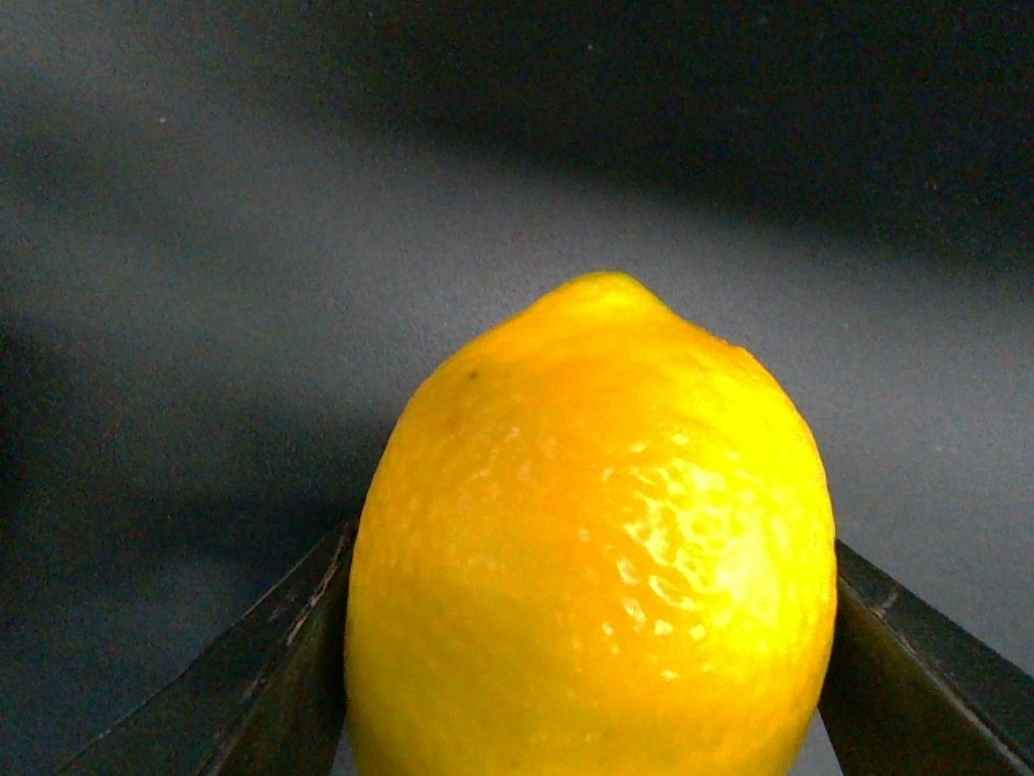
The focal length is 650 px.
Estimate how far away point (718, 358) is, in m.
0.07
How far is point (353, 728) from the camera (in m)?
0.08
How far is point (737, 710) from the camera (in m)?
0.06
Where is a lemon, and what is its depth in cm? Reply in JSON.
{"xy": [593, 581], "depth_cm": 6.1}
